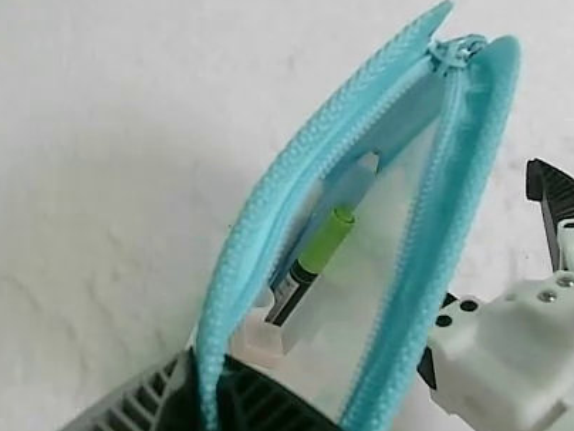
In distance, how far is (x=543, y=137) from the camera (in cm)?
35.9

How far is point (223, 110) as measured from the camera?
36.6 cm

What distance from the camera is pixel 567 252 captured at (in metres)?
0.212

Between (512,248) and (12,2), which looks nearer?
(512,248)

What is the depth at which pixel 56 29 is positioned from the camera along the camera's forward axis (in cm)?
38.6

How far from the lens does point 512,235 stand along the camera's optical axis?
339 mm

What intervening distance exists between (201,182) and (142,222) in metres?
0.039

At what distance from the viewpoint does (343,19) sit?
387 millimetres

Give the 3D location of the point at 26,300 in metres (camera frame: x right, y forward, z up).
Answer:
(-0.137, 0.326, -0.045)

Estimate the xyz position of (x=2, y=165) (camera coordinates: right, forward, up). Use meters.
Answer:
(-0.161, 0.354, 0.028)

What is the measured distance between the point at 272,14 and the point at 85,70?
11.5 cm

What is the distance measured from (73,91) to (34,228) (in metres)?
0.086

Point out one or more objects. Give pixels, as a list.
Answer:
- green pen [320,243]
- blue zipper [263,252]

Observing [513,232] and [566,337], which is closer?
[566,337]

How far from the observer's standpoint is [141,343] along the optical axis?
1.045ft

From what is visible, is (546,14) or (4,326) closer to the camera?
(4,326)

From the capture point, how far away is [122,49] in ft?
1.250

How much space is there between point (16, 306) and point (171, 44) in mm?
175
